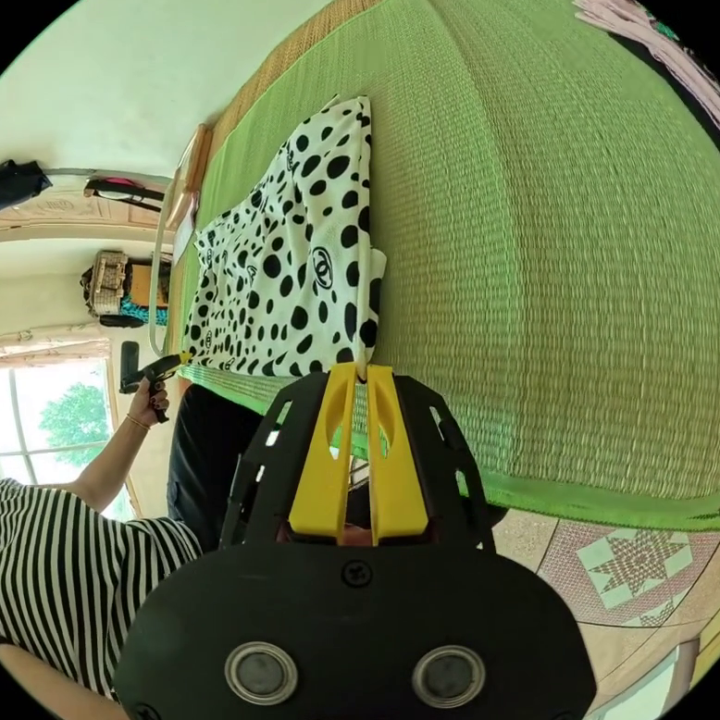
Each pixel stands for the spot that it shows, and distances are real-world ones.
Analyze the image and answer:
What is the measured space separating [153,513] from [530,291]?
395.9cm

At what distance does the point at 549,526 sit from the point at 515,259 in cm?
74.9

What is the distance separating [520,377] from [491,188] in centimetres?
12.1

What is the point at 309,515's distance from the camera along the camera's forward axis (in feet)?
0.194

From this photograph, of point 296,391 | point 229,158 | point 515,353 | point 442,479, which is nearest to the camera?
point 442,479

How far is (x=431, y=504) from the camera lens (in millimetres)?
62

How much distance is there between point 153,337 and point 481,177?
3.873 feet

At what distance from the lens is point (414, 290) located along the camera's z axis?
0.180 meters

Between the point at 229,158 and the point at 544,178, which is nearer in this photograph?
the point at 544,178

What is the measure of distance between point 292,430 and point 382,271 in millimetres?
149

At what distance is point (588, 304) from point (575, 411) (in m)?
0.058

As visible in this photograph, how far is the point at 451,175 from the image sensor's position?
0.512ft

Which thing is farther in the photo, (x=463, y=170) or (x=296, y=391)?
(x=463, y=170)

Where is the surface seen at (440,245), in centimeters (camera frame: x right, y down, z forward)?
(5.5, -7.9, 16.5)

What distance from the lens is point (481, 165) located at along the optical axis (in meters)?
0.138

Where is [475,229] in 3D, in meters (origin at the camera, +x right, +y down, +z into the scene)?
(0.074, -0.086, 0.148)

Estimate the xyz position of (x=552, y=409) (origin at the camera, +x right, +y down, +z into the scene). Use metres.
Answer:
(0.106, 0.026, 0.118)

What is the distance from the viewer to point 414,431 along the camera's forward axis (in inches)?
3.31

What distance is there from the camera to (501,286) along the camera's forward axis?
13.7 centimetres

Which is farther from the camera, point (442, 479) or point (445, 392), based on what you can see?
point (445, 392)

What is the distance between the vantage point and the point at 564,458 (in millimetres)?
110

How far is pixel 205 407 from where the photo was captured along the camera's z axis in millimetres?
512

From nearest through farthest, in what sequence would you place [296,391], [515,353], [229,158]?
[296,391], [515,353], [229,158]
